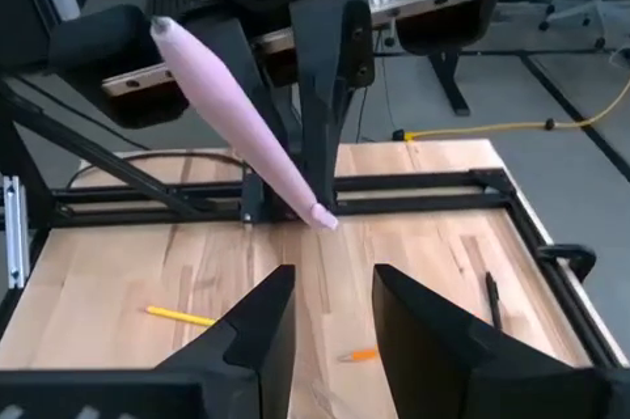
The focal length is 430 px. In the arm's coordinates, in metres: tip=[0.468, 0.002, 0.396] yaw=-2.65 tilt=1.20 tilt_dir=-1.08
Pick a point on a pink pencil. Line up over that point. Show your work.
Pink pencil: at (207, 84)
Going straight down, the gripper lands: below the picture
Gap right in the picture ≈ -0.035 m
Gap up in the picture ≈ 0.040 m
Picture right, in the arm's axes = (cos(yaw), sin(yaw)) = (cos(-2.65), sin(-2.65)) = (-0.882, -0.472)
Picture up, in the arm's axes = (-sin(yaw), cos(yaw)) = (0.472, -0.882)
Move = gap right × picture right + gap up × picture up = -0.035 × (-0.882, -0.472) + 0.040 × (0.472, -0.882) = (0.050, -0.019) m
Goal = tip + move = (0.468, 0.002) + (0.050, -0.019) = (0.518, -0.017) m
Distance to move = √(0.050² + (-0.019)²) = 0.053 m
Lined up already (within 0.02 m)? 0.053 ≥ 0.02, so no
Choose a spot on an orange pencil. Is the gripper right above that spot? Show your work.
Orange pencil: at (362, 354)
Going straight down, the gripper lands: below the picture
Gap right in the picture ≈ 0.066 m
Gap up in the picture ≈ 0.199 m
Picture right, in the arm's axes = (cos(yaw), sin(yaw)) = (cos(-2.65), sin(-2.65)) = (-0.882, -0.472)
Picture up, in the arm's axes = (-sin(yaw), cos(yaw)) = (0.472, -0.882)
Move = gap right × picture right + gap up × picture up = 0.066 × (-0.882, -0.472) + 0.199 × (0.472, -0.882) = (0.036, -0.207) m
Goal = tip + move = (0.468, 0.002) + (0.036, -0.207) = (0.504, -0.205) m
Distance to move = √(0.036² + (-0.207)²) = 0.210 m
Lined up (within 0.02 m)? 0.210 ≥ 0.02, so no
